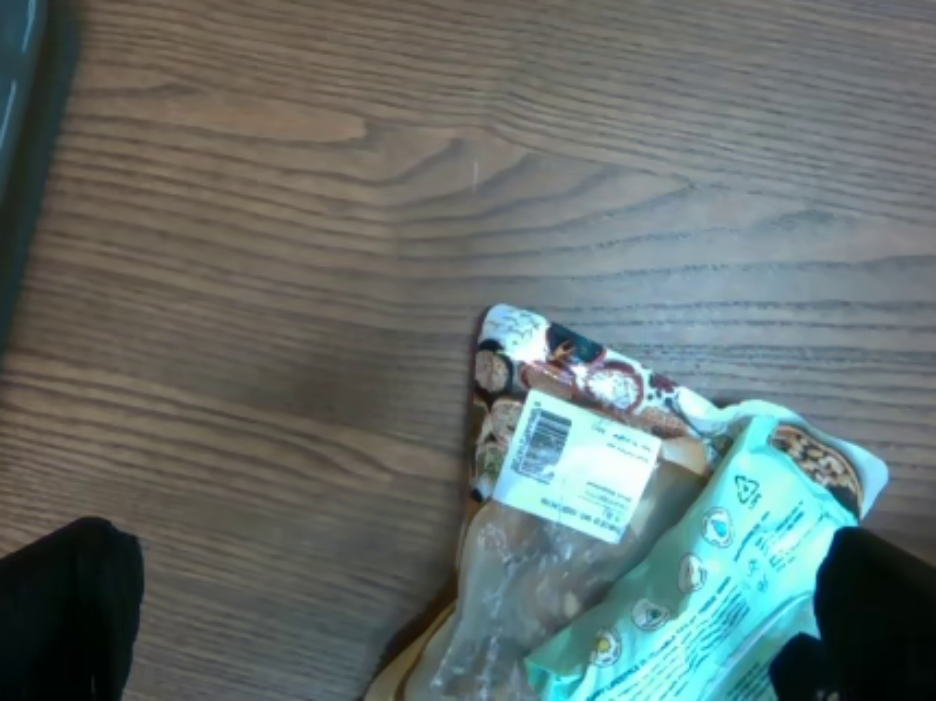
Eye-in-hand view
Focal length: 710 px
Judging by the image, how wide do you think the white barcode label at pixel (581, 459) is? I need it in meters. ~0.048 meters
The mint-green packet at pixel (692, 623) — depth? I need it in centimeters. ~21.9 centimeters
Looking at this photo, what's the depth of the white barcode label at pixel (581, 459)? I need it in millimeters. ~240 millimeters
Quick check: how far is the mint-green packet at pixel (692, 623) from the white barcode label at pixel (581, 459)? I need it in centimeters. ~6.0 centimeters
